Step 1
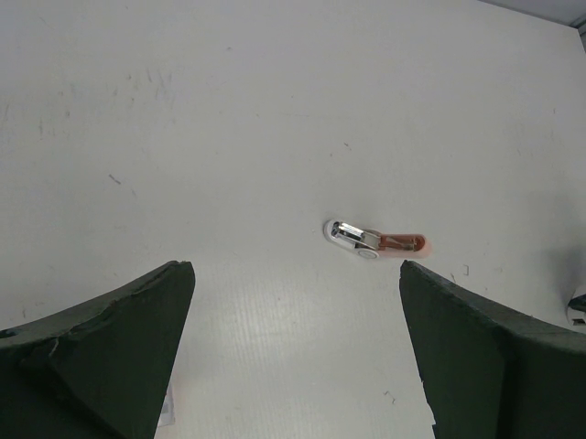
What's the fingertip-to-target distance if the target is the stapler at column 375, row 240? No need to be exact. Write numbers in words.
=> twenty-six centimetres
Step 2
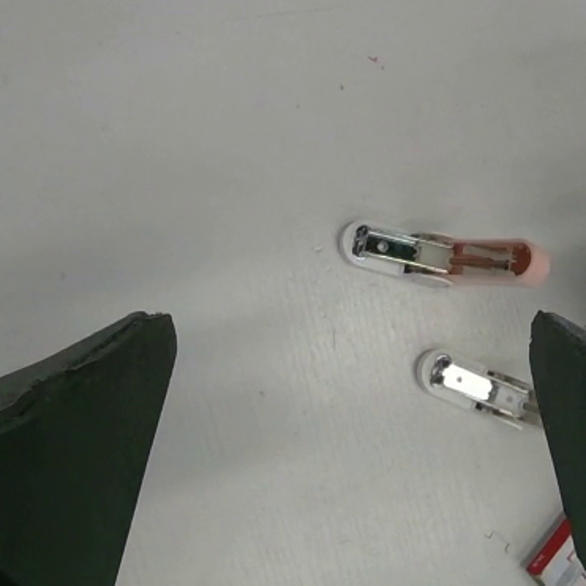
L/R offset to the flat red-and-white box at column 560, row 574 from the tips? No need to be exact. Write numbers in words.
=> right by twelve centimetres
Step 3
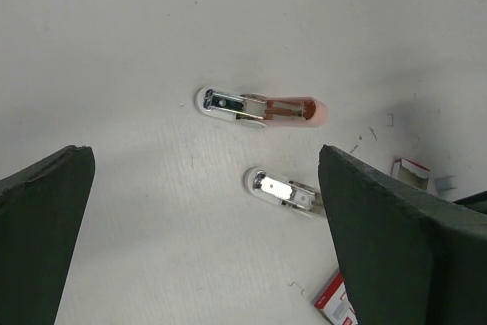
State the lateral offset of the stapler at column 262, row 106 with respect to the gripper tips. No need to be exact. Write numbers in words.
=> right by five centimetres
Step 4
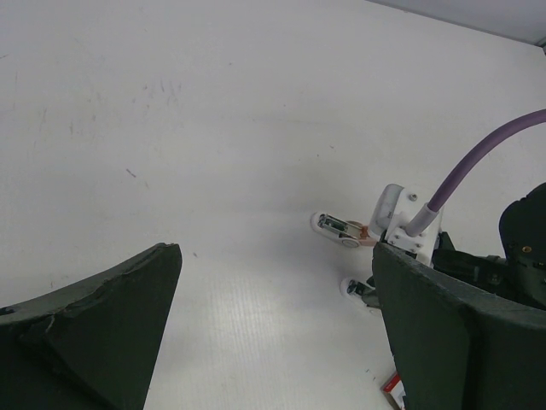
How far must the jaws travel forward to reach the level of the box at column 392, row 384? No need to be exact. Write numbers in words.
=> one centimetre
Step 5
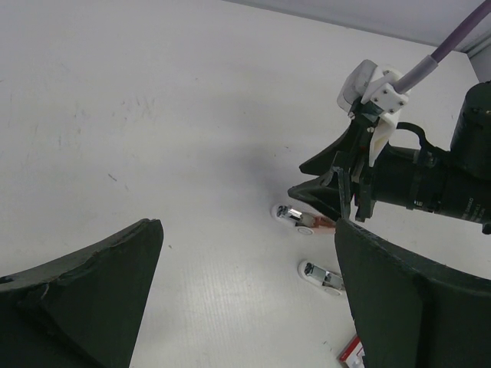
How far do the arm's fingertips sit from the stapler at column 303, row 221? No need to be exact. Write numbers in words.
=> twenty-nine centimetres
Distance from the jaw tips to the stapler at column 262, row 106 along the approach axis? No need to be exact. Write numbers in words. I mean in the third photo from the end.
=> fourteen centimetres
